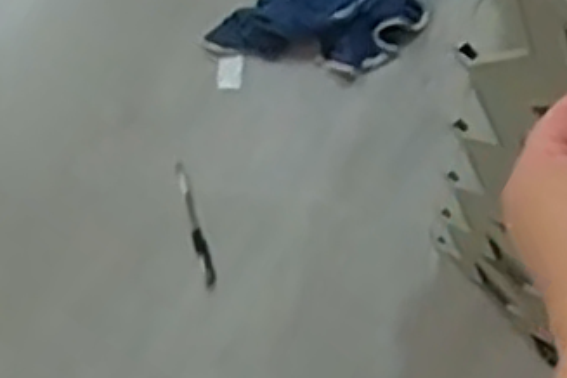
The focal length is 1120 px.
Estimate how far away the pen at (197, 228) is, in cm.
127.6
